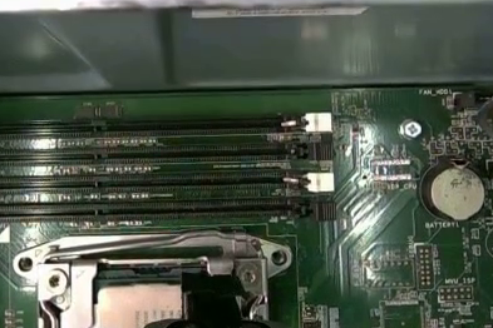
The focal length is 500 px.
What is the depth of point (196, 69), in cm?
14.3
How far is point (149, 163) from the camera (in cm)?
18.6
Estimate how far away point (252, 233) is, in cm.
18.5
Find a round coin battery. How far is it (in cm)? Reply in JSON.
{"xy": [457, 190], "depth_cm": 18.1}
